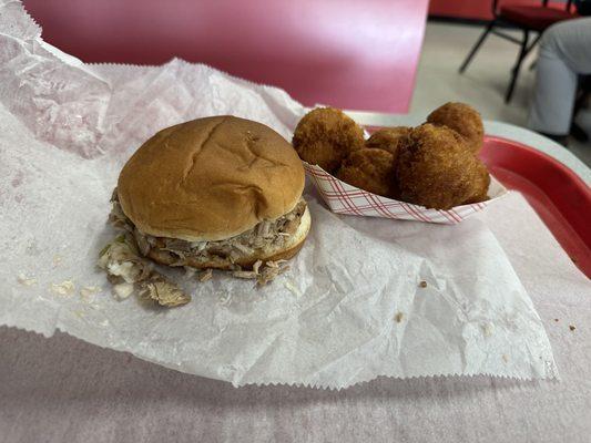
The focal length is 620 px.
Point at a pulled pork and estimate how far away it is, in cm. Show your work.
Location: (213, 249)
Edges: (115, 225), (295, 229)
Size in the image = sqrt((295 - 115)**2 + (229 - 225)**2) = 180 px
Real size ~ 10.4 cm
Depth = focal length * real size / size in the image = 620 * 10.4 / 180 = 35.8 cm
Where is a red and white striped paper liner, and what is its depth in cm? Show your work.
Location: (388, 206)
Edges: (319, 193), (503, 195)
Size in the image = sqrt((503 - 319)**2 + (195 - 193)**2) = 184 px
Real size ~ 11.7 cm
Depth = focal length * real size / size in the image = 620 * 11.7 / 184 = 39.4 cm
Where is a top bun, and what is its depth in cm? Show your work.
Location: (211, 179)
Edges: (118, 193), (302, 166)
Size in the image = sqrt((302 - 118)**2 + (193 - 166)**2) = 186 px
Real size ~ 10.4 cm
Depth = focal length * real size / size in the image = 620 * 10.4 / 186 = 34.7 cm
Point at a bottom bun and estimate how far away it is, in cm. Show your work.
Location: (246, 258)
Edges: (152, 259), (305, 239)
Size in the image = sqrt((305 - 152)**2 + (259 - 239)**2) = 154 px
Real size ~ 9.1 cm
Depth = focal length * real size / size in the image = 620 * 9.1 / 154 = 36.6 cm
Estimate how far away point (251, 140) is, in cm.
36.6
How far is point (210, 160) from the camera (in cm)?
34.6
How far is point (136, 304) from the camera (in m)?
0.34
